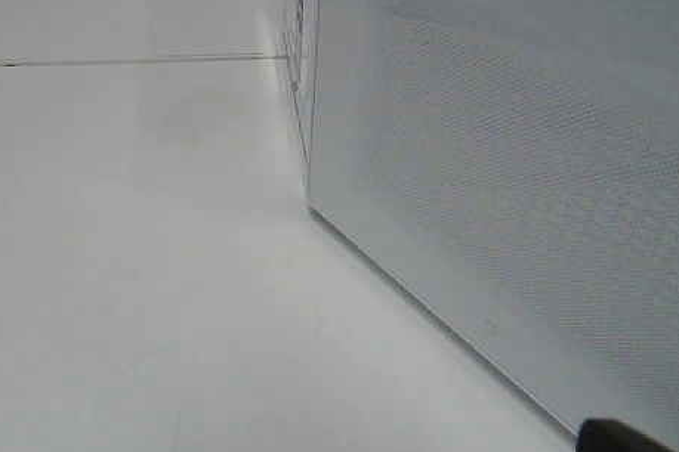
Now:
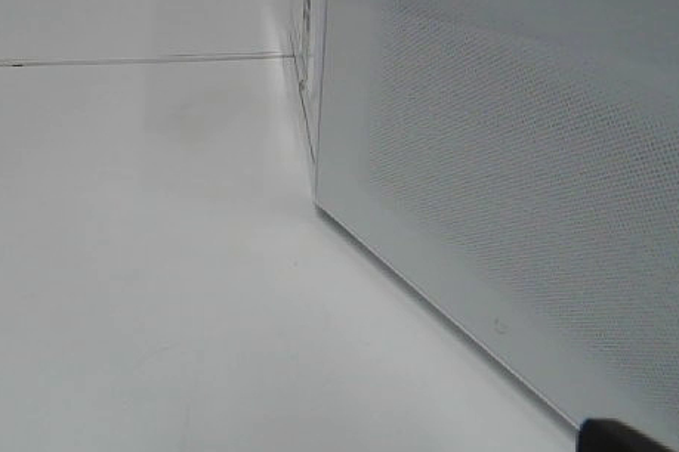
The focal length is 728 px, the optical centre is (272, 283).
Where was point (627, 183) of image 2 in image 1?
[618, 185]
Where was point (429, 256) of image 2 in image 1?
[421, 257]
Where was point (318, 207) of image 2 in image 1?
[311, 208]
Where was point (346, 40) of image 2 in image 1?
[339, 41]
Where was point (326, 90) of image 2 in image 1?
[318, 91]
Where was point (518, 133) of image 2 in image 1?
[509, 135]
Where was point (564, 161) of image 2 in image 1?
[555, 163]
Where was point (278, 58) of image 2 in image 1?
[272, 59]
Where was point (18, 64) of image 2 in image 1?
[10, 64]
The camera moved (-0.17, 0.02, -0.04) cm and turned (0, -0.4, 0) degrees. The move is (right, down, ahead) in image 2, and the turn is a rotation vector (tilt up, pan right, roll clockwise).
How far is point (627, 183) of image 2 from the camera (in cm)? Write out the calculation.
In image 1: (618, 185)
Lens distortion: small
With the camera's turn undone = (618, 185) rotated by (0, 0.4, 0) degrees = (624, 185)
Shift in x = 624 - 627 = -3 px, too small to triangulate
Depth ~ 32.2 cm
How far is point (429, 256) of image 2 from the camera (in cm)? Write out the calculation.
In image 1: (421, 257)
Lens distortion: small
With the camera's turn undone = (421, 257) rotated by (0, 0.4, 0) degrees = (426, 257)
Shift in x = 426 - 429 = -3 px, too small to triangulate
Depth ~ 46.4 cm
